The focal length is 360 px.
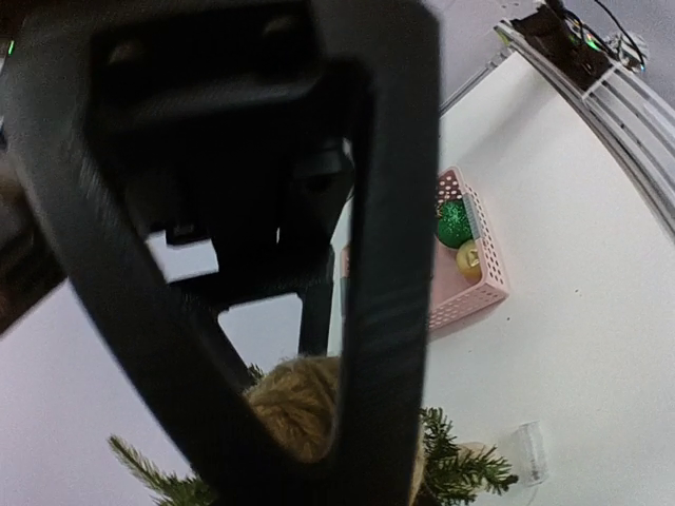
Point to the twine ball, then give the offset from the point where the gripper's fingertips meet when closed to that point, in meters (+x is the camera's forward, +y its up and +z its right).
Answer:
[295, 406], offset (-0.036, 0.025, -0.005)

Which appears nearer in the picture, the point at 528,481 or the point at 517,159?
the point at 528,481

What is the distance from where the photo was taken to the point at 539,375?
15.02 inches

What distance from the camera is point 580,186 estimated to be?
41.0 cm

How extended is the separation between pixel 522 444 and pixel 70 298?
0.767 metres

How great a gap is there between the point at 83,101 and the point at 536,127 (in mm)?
620

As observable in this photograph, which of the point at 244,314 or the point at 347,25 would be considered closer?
the point at 347,25

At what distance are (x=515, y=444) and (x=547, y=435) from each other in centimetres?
4.7

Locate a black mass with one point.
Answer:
[211, 190]

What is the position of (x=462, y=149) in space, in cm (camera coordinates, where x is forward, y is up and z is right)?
(63.3, 18.5, 25.6)

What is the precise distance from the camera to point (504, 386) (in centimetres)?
41.7

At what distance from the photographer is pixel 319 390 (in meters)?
0.060

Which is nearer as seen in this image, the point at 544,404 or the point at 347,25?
the point at 347,25

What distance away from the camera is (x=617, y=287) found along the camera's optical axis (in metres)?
0.332

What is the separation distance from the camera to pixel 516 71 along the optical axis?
0.562 metres

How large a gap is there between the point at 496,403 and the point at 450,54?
2.157ft

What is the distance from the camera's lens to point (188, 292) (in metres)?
0.127

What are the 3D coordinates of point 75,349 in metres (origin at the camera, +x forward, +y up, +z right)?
(0.510, -0.182, -0.447)

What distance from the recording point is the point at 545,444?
33.6cm
